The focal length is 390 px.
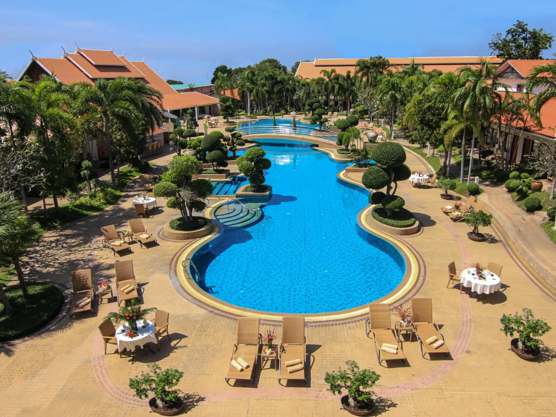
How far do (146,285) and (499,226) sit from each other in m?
18.1

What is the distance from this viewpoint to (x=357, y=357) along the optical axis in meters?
11.4

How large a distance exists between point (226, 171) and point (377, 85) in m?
31.9

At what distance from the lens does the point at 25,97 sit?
67.7 ft

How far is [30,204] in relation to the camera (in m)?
25.7

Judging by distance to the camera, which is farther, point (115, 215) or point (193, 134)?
point (193, 134)

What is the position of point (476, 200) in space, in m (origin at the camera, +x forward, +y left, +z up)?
(24.18, -12.60, 0.52)

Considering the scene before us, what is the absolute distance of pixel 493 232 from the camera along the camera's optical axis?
20.2 m

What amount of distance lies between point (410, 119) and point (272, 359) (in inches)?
1065

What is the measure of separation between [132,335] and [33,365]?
3030 mm

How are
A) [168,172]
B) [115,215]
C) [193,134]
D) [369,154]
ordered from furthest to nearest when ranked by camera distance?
[193,134] > [369,154] > [115,215] > [168,172]

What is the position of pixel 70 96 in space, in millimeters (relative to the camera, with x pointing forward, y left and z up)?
(26923, 14187, 7635)

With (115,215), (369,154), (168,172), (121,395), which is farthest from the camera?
(369,154)

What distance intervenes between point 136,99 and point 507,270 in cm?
2617

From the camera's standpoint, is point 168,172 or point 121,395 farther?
point 168,172

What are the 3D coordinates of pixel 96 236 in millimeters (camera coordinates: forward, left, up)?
(20724, 9559, -1453)

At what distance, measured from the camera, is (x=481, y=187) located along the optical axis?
26491mm

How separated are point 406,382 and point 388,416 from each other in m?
1.36

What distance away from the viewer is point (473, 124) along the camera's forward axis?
25.4 metres

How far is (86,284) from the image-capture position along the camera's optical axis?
14.8 m

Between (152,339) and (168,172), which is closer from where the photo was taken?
(152,339)

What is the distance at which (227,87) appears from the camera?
7437 cm

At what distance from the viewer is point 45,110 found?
22.0 meters
